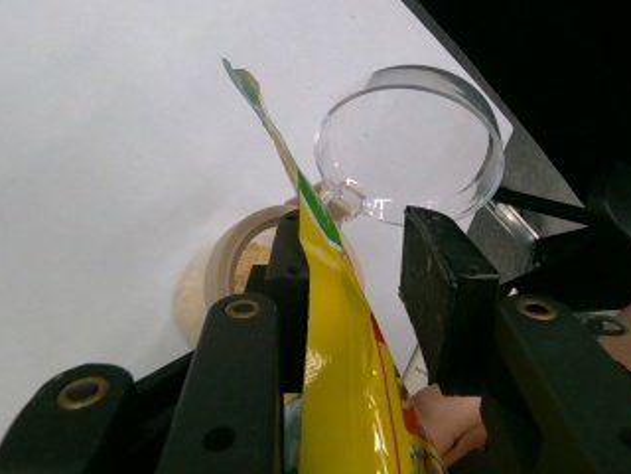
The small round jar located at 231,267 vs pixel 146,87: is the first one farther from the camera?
no

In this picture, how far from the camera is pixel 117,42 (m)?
0.284m

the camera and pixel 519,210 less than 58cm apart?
no

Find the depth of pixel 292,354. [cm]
8.4cm

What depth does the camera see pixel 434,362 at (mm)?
86mm

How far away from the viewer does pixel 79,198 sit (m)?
0.253m

